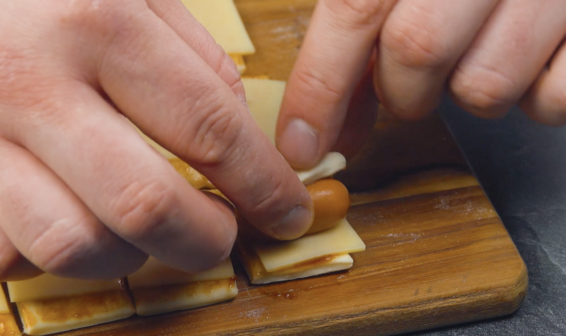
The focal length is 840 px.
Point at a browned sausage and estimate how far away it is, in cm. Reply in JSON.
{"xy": [323, 209], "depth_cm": 29.1}
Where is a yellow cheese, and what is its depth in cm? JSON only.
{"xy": [57, 288], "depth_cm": 27.0}
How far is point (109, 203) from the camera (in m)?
0.229
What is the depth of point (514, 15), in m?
0.278
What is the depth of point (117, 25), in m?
0.235
